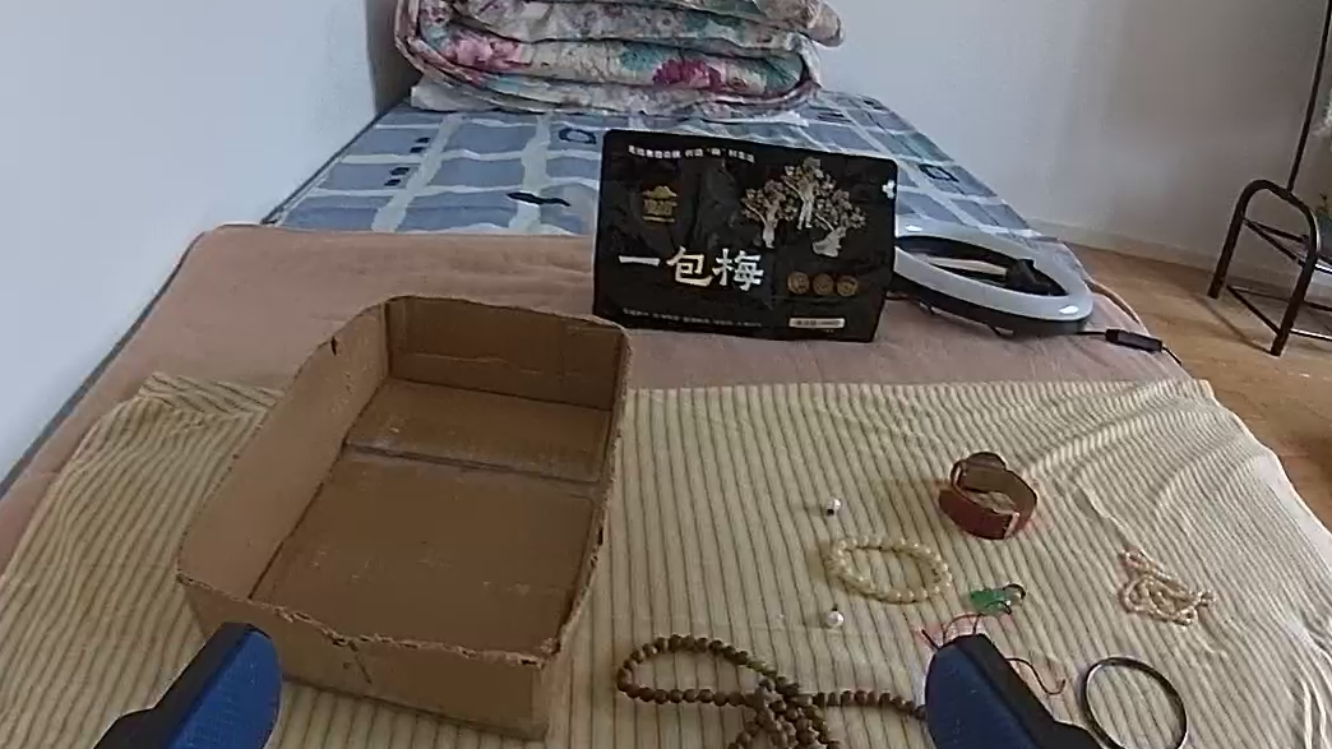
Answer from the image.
> Considering only horizontal position, should the cardboard box near (410, 519) be moved right or left to be centred in the frame?
Right
> Is the cardboard box near (410, 519) too wide to fit in a gripper that opens to 100 mm?
Yes
